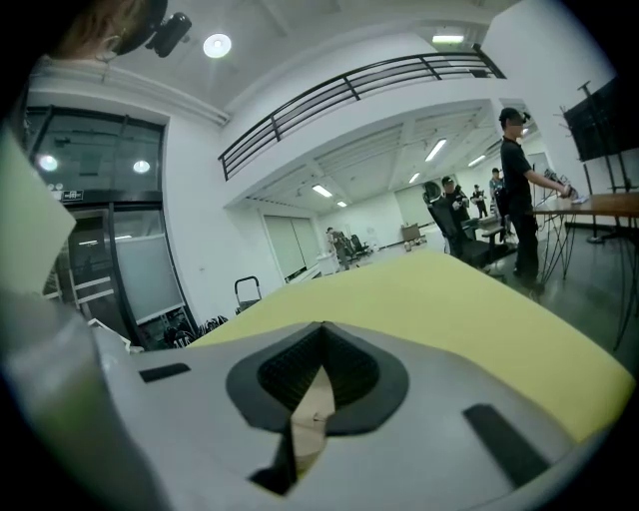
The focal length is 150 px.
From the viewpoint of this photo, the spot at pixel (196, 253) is 2.21 m away.
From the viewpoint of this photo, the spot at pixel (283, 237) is 4.97 m away.
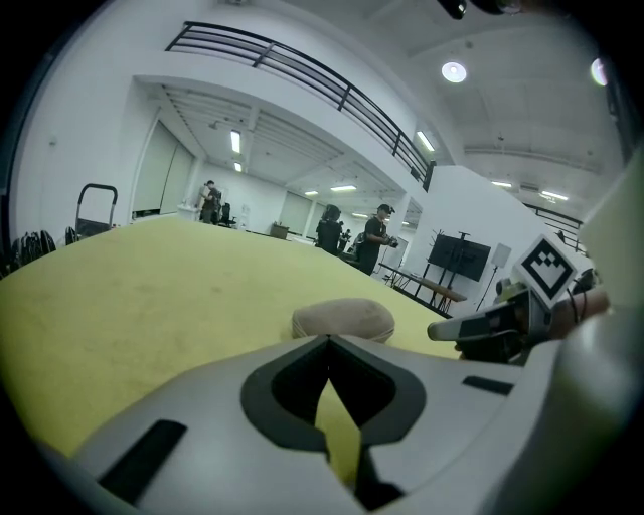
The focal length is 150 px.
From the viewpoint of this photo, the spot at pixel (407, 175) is 2.85 m away.
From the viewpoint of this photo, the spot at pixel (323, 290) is 0.39 m away.
